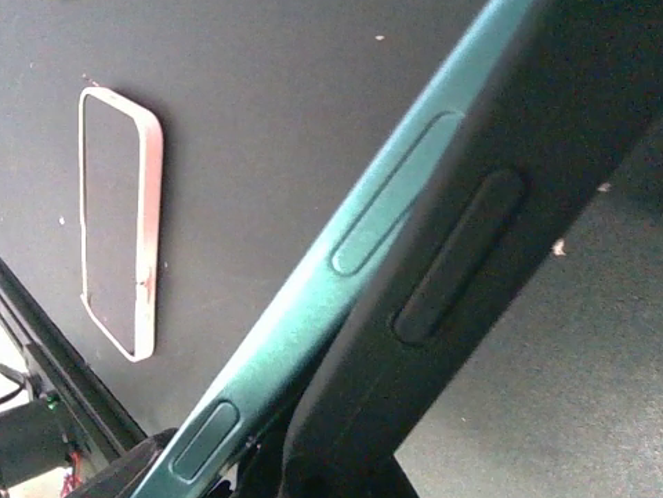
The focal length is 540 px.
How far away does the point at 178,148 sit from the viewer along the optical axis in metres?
0.26

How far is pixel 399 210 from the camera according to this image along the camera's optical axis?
6.0cm

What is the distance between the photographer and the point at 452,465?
175mm

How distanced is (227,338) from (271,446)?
18.5 centimetres

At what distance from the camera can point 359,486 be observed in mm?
60

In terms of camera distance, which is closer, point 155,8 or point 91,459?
point 155,8

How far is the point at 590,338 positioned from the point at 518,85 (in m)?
0.11

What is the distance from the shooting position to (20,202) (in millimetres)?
469

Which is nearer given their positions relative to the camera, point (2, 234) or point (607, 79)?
point (607, 79)

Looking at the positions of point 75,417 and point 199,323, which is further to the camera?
point 75,417

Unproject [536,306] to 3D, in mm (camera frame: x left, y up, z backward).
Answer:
(-55, -15, -146)

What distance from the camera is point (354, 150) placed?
181 mm

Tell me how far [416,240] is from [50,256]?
0.45 metres

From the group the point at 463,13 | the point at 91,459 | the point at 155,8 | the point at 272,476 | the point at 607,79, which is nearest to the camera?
the point at 607,79

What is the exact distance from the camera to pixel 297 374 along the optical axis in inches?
2.60

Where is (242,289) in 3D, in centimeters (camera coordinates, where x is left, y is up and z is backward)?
(4.0, -1.8, -24.2)

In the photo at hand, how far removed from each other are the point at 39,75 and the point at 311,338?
395 millimetres

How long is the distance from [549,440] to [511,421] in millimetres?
11

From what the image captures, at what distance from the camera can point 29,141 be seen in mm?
418

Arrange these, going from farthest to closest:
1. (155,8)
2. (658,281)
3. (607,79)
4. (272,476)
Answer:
(155,8), (658,281), (272,476), (607,79)

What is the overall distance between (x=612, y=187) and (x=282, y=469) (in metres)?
0.10

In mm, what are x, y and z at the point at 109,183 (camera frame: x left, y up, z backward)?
(124, 37, -298)

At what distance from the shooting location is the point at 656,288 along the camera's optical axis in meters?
0.12
